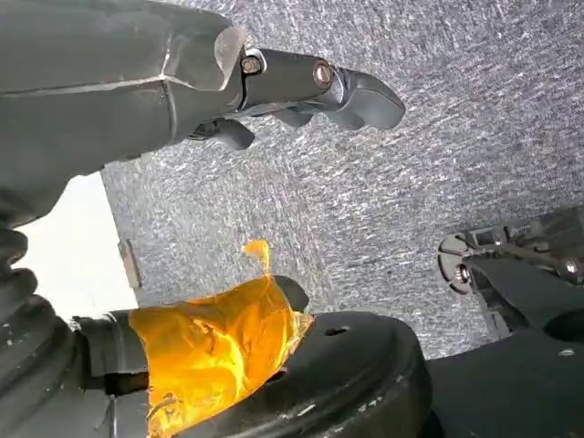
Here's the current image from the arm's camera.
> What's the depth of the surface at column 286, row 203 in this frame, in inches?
It's about 34.6in away.
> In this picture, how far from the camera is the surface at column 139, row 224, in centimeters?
Its depth is about 138.7cm.
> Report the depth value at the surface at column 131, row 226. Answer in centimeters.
Approximately 142.6cm.
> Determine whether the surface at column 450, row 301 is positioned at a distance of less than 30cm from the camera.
No
